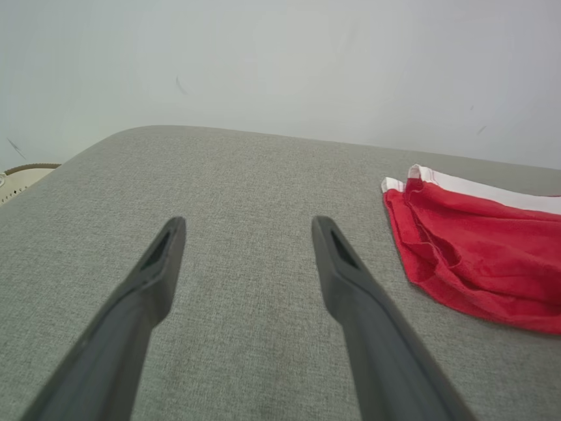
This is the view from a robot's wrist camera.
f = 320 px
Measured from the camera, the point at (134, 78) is 57.4 cm away.
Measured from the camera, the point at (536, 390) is 17.8 cm away.
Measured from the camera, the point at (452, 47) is 51.9 cm away.
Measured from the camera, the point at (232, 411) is 15.7 cm away.
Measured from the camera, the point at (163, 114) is 60.6 cm away.
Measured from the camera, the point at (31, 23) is 53.2 cm away.
